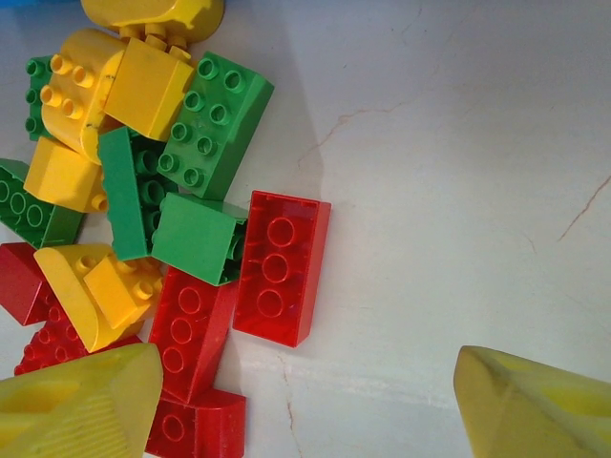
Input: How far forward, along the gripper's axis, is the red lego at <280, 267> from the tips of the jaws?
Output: 71 mm
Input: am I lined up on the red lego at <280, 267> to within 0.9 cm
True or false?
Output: false
